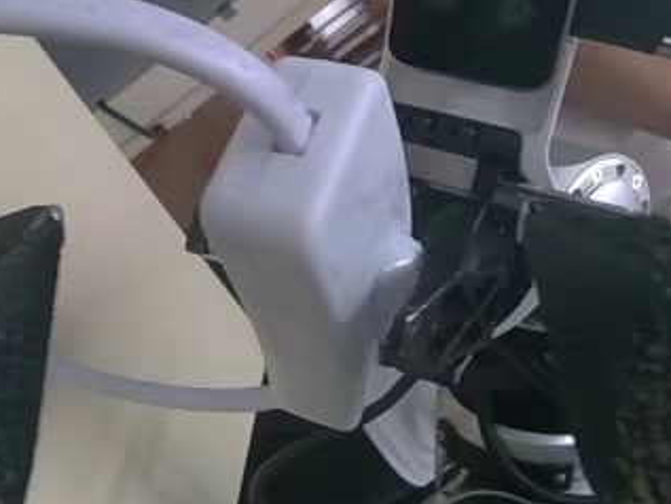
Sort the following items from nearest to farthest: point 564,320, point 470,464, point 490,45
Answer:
1. point 564,320
2. point 490,45
3. point 470,464

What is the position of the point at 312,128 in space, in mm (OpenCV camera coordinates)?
(-3, -15, 98)

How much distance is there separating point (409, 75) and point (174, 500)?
0.236 meters

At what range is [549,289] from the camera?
0.096 meters

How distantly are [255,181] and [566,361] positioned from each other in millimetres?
39

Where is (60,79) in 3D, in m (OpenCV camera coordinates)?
(-0.207, -0.130, 0.602)

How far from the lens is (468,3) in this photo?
194 mm

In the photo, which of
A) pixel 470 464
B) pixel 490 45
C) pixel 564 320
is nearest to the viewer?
pixel 564 320

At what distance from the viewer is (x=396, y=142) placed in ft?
0.374

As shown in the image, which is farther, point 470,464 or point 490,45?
point 470,464

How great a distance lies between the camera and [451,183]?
0.691 ft

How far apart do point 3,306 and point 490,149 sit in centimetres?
15.1

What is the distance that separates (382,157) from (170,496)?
292mm

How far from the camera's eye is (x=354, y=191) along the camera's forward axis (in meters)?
0.102

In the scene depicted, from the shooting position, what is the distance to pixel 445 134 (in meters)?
0.210

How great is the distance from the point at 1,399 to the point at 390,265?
0.206 feet

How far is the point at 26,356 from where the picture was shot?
0.082 m

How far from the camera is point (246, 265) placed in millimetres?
102

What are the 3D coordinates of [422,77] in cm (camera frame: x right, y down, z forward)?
(2.1, -4.3, 20.7)

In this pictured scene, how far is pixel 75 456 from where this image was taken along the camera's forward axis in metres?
0.317

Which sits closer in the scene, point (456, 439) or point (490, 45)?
point (490, 45)

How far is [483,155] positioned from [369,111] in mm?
112

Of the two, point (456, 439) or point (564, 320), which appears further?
point (456, 439)
